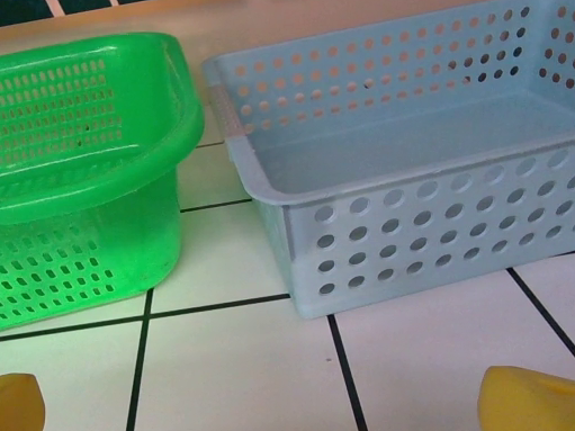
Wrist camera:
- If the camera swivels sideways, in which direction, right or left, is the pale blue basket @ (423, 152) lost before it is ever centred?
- left
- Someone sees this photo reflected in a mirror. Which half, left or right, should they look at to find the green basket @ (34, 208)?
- right
